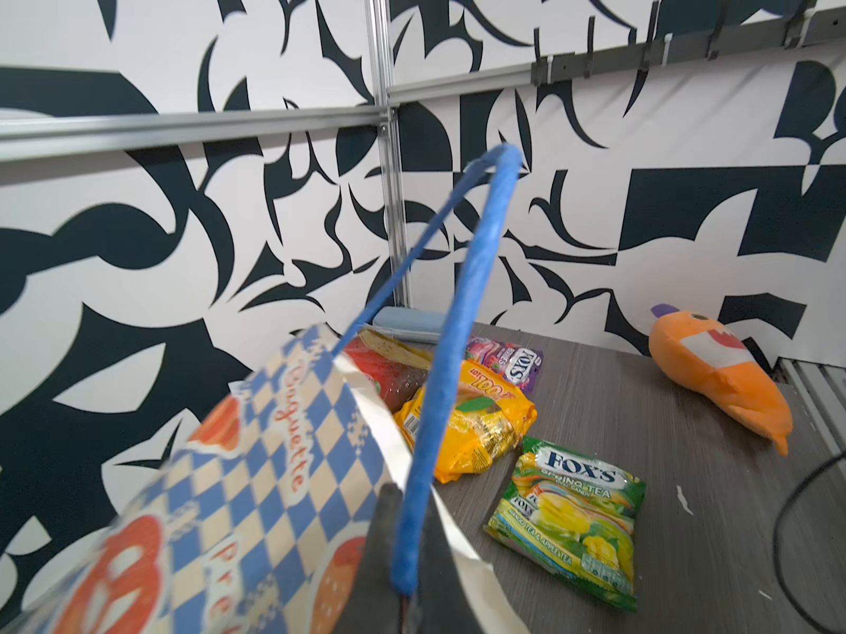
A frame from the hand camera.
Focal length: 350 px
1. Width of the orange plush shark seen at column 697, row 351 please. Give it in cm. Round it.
I'd say 8 centimetres.
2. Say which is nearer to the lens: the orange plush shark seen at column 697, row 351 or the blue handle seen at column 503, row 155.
The blue handle sits closer.
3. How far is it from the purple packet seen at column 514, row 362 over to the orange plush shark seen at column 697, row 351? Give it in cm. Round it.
It comes to 25 centimetres.
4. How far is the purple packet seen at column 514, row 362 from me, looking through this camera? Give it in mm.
Somewhere near 592 millimetres.
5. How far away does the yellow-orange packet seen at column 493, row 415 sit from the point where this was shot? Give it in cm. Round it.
About 46 centimetres.
